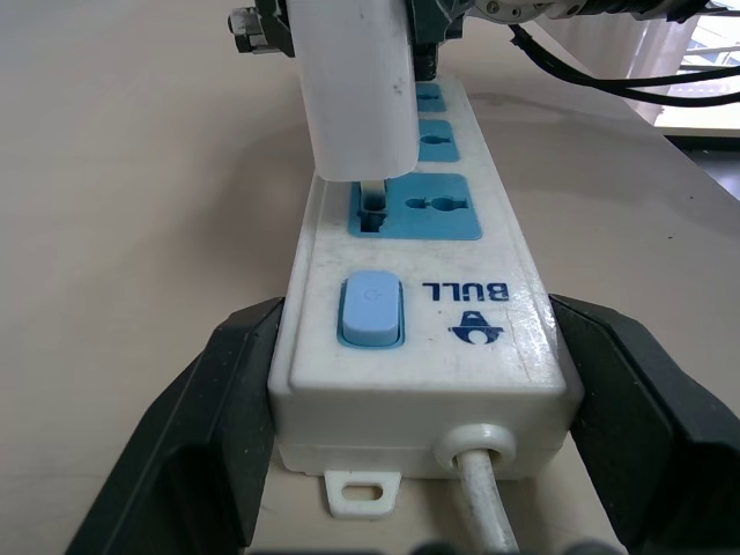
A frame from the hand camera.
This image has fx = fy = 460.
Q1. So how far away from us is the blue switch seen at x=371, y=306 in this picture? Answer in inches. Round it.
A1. Close to 3 in.

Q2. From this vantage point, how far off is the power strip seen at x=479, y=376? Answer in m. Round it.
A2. The camera is 0.08 m from the power strip seen at x=479, y=376.

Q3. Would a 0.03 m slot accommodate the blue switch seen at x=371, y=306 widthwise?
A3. Yes.

